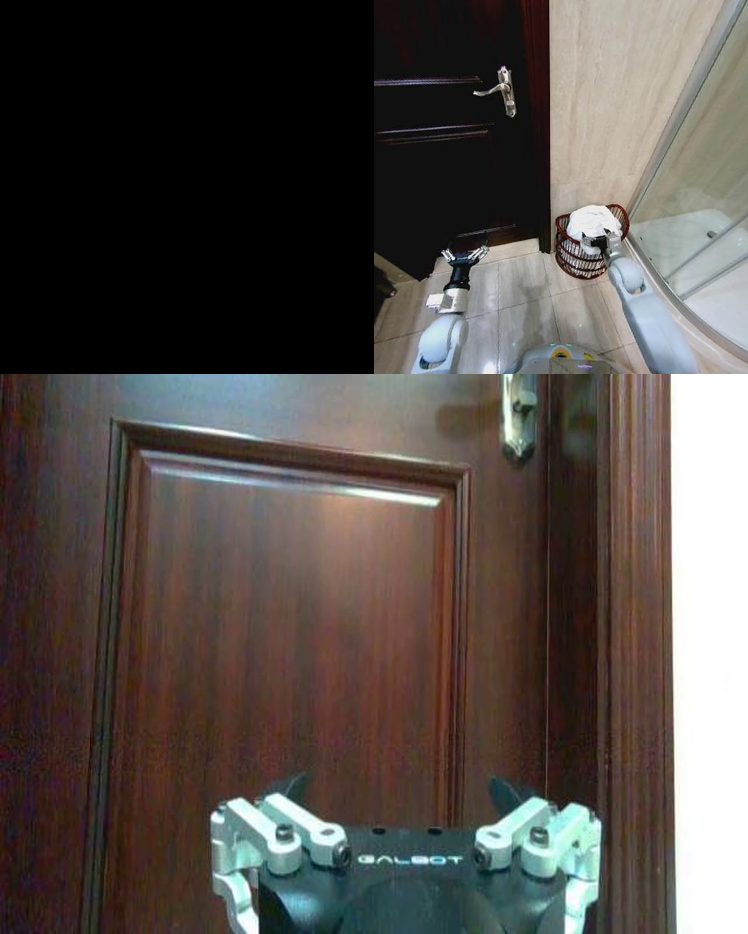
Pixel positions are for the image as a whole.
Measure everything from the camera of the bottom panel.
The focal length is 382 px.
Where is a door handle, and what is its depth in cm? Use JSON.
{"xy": [517, 416], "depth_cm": 52.9}
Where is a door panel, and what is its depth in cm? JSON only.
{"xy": [282, 642], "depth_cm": 48.2}
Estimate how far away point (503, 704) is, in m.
0.520
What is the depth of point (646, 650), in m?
0.416
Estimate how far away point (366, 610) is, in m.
0.499
